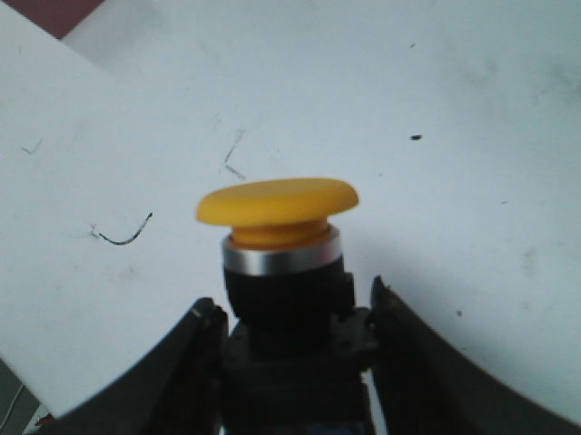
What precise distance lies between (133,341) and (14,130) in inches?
7.45

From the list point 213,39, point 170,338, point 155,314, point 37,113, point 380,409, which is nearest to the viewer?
point 380,409

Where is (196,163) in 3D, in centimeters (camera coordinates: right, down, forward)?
(-6.2, -2.9, 30.3)

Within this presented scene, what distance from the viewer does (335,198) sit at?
10.3 cm

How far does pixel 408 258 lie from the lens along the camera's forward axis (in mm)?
261

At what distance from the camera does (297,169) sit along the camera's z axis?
28.5cm

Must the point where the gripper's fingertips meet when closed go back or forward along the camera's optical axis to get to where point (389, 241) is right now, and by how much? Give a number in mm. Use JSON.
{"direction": "forward", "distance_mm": 149}

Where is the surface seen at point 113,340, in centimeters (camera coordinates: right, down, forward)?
(-11.3, 8.7, 29.3)

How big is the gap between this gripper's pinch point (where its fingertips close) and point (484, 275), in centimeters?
17.1

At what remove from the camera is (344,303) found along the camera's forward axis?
0.10 meters

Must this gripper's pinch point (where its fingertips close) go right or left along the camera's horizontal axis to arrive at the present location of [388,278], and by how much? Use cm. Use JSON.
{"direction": "right", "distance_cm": 5.6}

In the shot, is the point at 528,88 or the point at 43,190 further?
the point at 43,190

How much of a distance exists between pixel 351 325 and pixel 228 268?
30mm

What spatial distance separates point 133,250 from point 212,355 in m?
0.23

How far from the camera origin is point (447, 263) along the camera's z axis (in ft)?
0.84

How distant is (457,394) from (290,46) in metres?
0.27

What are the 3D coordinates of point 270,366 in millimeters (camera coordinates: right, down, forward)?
(-4, 32, 91)

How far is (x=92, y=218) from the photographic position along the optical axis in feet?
1.03

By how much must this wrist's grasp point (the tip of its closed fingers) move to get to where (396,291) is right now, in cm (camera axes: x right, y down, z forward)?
(6.0, 1.7, 14.4)

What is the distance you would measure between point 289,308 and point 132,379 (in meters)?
0.03

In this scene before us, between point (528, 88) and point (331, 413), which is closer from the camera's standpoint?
point (331, 413)

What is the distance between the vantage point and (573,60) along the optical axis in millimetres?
258

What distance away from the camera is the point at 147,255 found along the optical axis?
0.981 ft

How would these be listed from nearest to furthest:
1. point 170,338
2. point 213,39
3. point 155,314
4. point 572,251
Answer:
point 170,338 → point 572,251 → point 155,314 → point 213,39

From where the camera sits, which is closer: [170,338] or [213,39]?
[170,338]

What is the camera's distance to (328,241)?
100mm

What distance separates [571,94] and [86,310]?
1.073 feet
